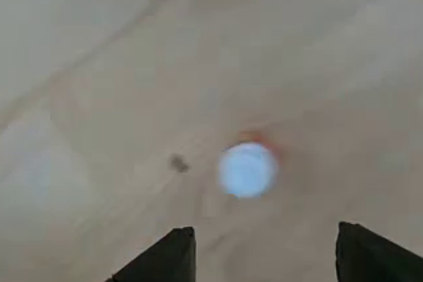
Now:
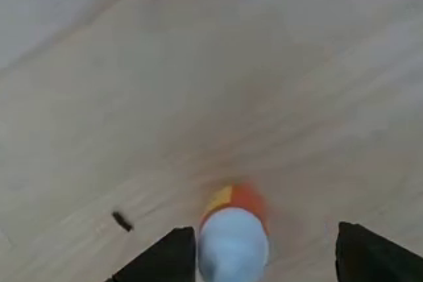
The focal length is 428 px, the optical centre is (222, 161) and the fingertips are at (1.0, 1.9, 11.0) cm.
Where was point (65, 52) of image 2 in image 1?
[132, 38]
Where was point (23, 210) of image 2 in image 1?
[104, 163]
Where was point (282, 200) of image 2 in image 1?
[300, 144]
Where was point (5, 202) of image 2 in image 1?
[91, 157]
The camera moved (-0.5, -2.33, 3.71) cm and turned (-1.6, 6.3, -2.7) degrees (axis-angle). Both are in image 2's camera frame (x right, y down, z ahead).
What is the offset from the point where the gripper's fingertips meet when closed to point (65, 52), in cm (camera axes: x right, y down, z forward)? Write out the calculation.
Match in image 1: (132, 38)
Lens distortion: small
With the camera's turn undone = (132, 38) rotated by (1.6, -6.3, 2.7) degrees = (87, 16)
Parallax in y = 16 − 52 = -36 px
Pixels from centre = 16 − 161 = -145 px
Depth = (focal length × move down − pixels from centre × move ahead) ÷ parallax = (428 × (-2.33) − (-145) × 3.71) ÷ (-36) = (-997.24 − (-537.95)) ÷ (-36) = -459.29 ÷ (-36) = 12.8 cm
Right of the camera = (x − centre x) × depth ÷ focal length = (65 − 222) × 12.8 ÷ 428 = -4.7 cm
Down from the camera = (y − centre y) × depth ÷ focal length = (52 − 161) × 12.8 ÷ 428 = -3.3 cm
Offset = (right, down, depth) − fingertips = (-4.7, -3.3, 12.8) − (1.0, 1.9, 11.0) = (-5.7, -5.2, 1.8) cm
Would closing now pinch that exact spot? no
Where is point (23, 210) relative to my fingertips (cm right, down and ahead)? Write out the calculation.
Match in image 1: (104, 163)
Lens distortion: small
With the camera's turn undone = (104, 163) rotated by (1.6, -6.3, 2.7) degrees = (52, 144)
Parallax in y = 144 − 210 = -66 px
Pixels from centre = 144 − 161 = -17 px
Depth = (focal length × move down − pixels from centre × move ahead) ÷ parallax = (428 × (-2.33) − (-17) × 3.71) ÷ (-66) = (-997.24 − (-63.07)) ÷ (-66) = -934.17 ÷ (-66) = 14.2 cm
Right of the camera = (x − centre x) × depth ÷ focal length = (23 − 222) × 14.2 ÷ 428 = -6.6 cm
Down from the camera = (y − centre y) × depth ÷ focal length = (210 − 161) × 14.2 ÷ 428 = 1.6 cm
Offset = (right, down, depth) − fingertips = (-6.6, 1.6, 14.2) − (1.0, 1.9, 11.0) = (-7.6, -0.3, 3.2) cm
Would closing now pinch that exact spot? no
